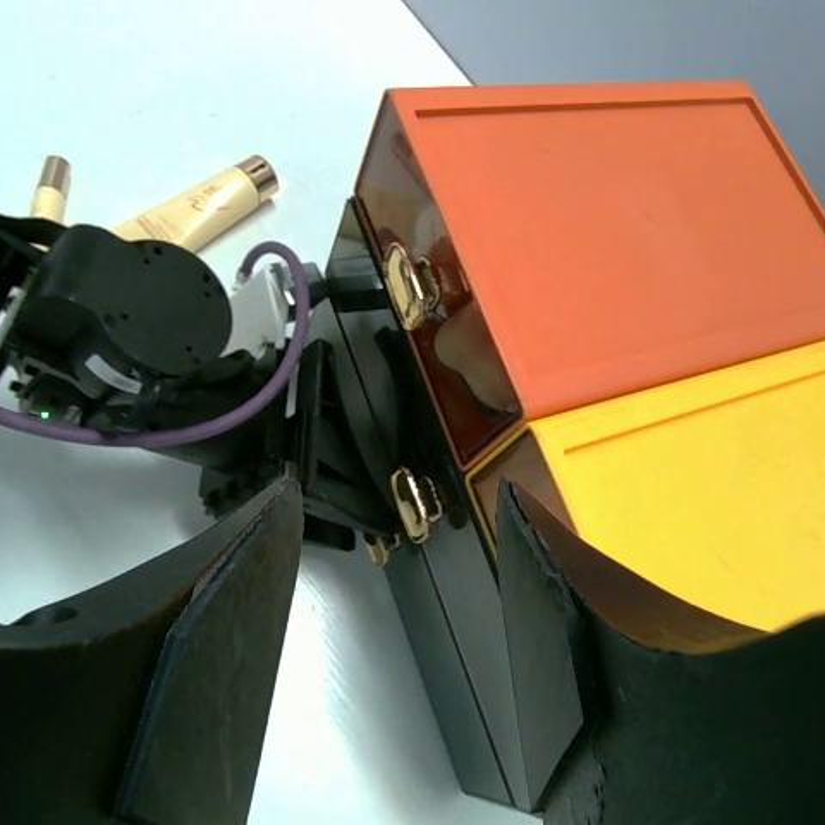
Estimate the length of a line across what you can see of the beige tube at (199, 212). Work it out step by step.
Real size ≈ 3.8 cm
Opposite edges: (188, 190), (214, 239)
Apparent size = √((214 − 188)² + (239 − 190)²) = 55 px
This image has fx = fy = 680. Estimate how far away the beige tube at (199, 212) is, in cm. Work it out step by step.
Depth = focal length × real size ÷ apparent size = 680 × 3.8 ÷ 55 = 47.0 cm
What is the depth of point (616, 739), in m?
0.060
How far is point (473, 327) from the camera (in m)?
0.280
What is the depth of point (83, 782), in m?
0.060
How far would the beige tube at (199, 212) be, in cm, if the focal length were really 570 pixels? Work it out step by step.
Depth = focal length × real size ÷ apparent size = 570 × 3.8 ÷ 55 = 39.4 cm
